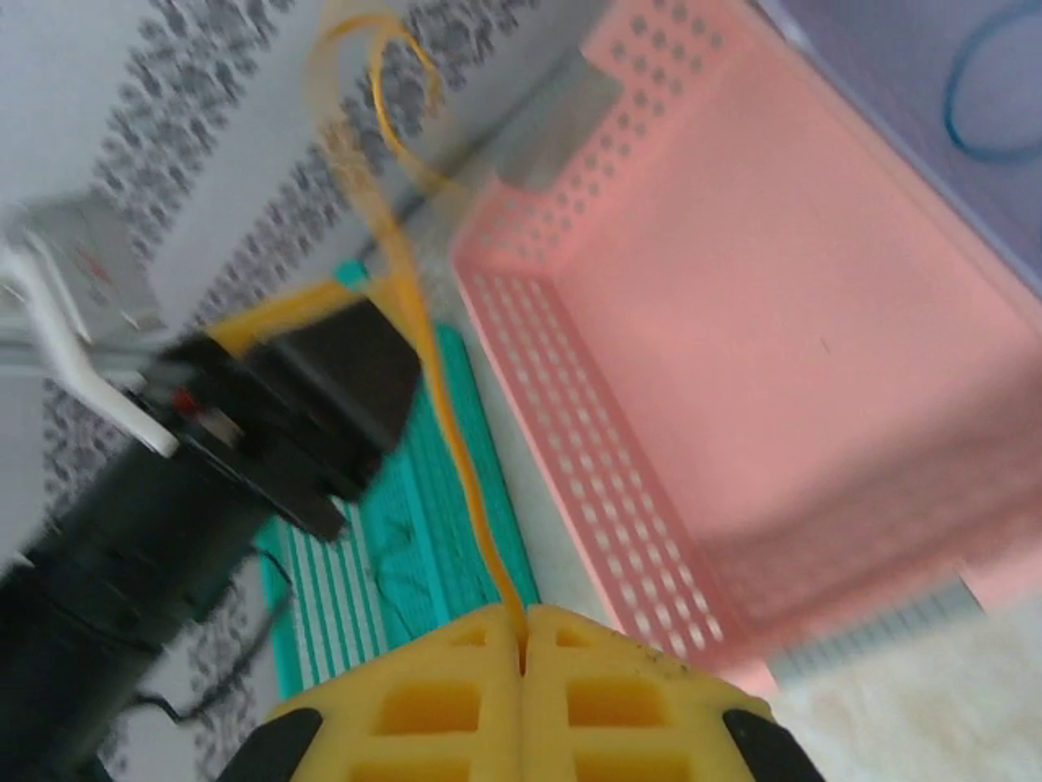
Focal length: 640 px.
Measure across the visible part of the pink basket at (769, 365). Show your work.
Real size ≈ 21.6 cm
Edges: (526, 431), (966, 227)
Size in pixels = sqrt((966 - 526)^2 + (431 - 227)^2) = 485 px
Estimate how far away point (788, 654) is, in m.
0.241
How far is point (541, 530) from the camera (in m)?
0.458
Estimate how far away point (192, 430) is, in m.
0.197
